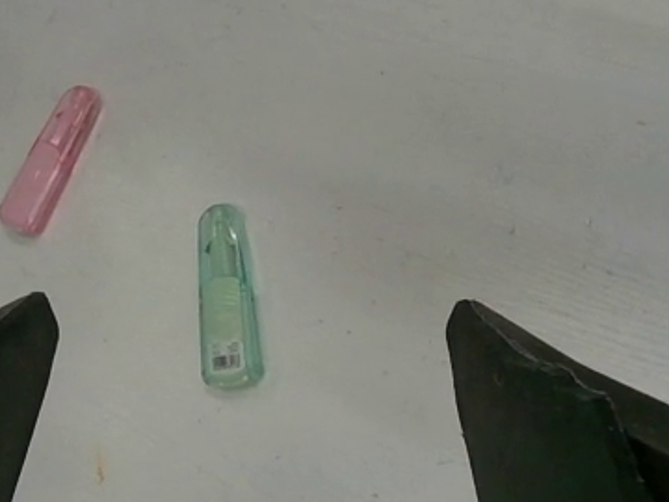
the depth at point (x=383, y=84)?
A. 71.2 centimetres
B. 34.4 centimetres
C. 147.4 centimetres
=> B
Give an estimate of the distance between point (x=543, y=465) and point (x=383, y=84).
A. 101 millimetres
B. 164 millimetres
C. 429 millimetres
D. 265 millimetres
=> D
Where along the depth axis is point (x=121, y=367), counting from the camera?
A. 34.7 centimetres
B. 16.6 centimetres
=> A
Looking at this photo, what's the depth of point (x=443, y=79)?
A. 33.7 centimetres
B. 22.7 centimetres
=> A
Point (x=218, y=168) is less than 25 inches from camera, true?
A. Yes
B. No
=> A
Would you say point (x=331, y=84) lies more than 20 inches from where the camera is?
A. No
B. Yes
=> A
